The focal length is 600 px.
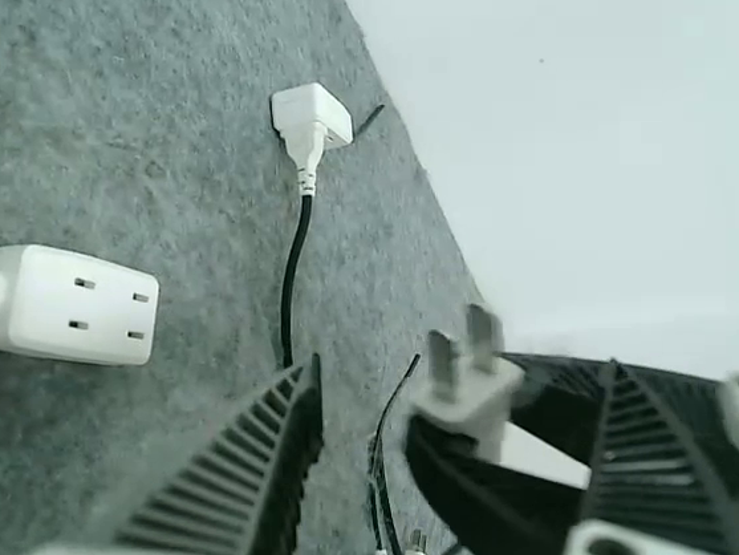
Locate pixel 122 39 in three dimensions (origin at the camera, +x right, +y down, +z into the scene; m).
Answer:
(-0.093, -0.089, 0.227)

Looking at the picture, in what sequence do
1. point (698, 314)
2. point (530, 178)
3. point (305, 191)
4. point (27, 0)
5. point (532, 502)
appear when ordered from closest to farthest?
point (532, 502)
point (27, 0)
point (305, 191)
point (530, 178)
point (698, 314)

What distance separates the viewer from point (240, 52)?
301mm

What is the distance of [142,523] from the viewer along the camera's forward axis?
7.8cm

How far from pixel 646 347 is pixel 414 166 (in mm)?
382

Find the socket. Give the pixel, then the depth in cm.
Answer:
[63, 303], 16.6 cm

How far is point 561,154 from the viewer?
0.534m

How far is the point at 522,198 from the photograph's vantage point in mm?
589

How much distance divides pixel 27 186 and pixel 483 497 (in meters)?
0.156

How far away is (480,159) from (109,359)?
436 mm

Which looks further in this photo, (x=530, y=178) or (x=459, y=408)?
(x=530, y=178)

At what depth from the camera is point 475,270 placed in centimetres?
69.8

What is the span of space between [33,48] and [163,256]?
0.080m

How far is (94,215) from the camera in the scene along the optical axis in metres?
0.202

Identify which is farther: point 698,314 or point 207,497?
point 698,314

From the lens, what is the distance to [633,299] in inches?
27.61

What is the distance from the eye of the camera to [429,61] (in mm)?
476

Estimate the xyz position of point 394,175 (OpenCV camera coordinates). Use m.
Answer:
(0.021, -0.085, 0.499)
